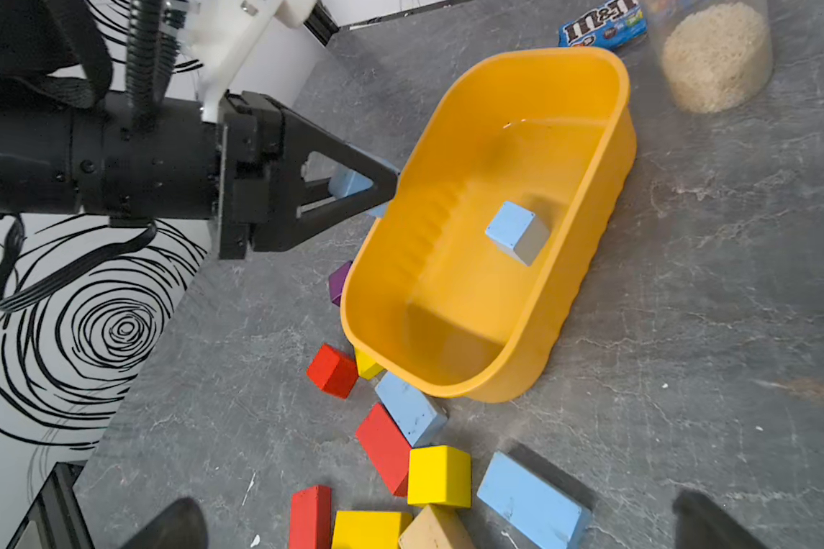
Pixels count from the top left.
Roughly how long would you say the blue block at pixel [527, 501] is? (Unit: centimetres) Answer in JSON. Answer: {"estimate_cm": 6.1}
6 cm wide hole, the blue block at pixel [527, 501] pass or not
Answer in JSON. Answer: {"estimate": true}
Find the distance between the yellow tray at pixel [455, 315] and the camera. (Unit: centimetres) Answer in JSON. Answer: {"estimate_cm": 37.9}
What's the as-the-crow-flies distance from the blue block at pixel [527, 501] to the yellow tray at pixel [455, 315]? (Unit: centimetres) Answer in JSON. Answer: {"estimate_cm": 13.9}
